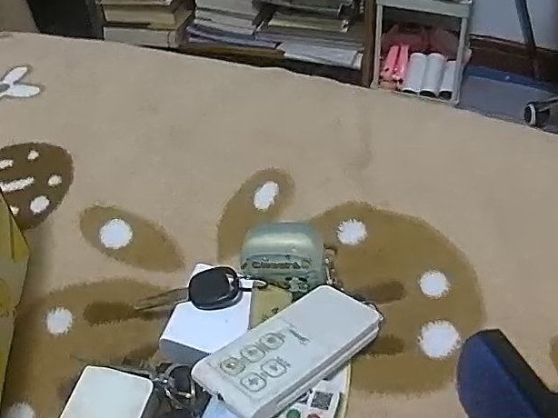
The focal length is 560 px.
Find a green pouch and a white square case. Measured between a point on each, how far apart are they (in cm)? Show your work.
Green pouch: pixel (283, 252), depth ≈ 33.7 cm
White square case: pixel (105, 406), depth ≈ 29.8 cm
Difference in the image plane ≈ 13.5 cm
Depth difference = 33.7 − 29.8 = 3.9 cm
Total distance = √(difference in the image plane² + depth difference²) = √(13.5² + 3.9²) = 14.1 cm
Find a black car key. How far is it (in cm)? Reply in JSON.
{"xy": [214, 293], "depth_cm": 33.8}
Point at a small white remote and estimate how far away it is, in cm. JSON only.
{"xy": [284, 354], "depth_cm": 29.5}
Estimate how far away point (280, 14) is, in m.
1.240
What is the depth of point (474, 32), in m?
1.312
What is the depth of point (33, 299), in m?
0.380
